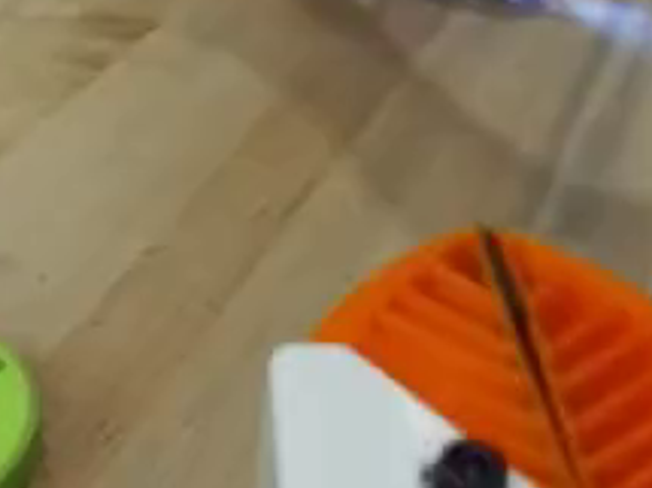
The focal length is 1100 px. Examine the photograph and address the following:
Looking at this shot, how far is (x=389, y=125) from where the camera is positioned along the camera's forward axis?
538mm

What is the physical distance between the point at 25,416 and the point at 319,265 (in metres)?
0.147

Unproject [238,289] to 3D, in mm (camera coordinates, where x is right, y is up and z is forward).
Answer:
(-35, -18, 436)

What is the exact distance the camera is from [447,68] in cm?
58.4

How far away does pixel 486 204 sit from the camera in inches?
19.40

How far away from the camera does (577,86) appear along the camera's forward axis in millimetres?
579

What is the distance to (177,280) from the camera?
436 millimetres

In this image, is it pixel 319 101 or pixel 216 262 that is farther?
pixel 319 101

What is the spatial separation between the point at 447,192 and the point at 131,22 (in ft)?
0.707

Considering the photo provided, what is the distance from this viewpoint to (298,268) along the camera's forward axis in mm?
449

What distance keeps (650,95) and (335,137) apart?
168 mm

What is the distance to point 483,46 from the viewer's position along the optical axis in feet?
1.983

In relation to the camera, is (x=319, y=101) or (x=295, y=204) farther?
(x=319, y=101)

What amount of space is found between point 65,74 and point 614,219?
10.81 inches

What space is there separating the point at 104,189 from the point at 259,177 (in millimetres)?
70

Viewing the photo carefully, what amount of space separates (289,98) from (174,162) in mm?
79

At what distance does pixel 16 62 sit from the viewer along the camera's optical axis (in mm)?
561

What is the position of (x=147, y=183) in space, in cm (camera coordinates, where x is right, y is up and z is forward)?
(-8.0, 2.7, 48.6)

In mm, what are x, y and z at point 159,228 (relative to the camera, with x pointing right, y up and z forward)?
(-71, 6, 461)

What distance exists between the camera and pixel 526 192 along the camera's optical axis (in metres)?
0.501
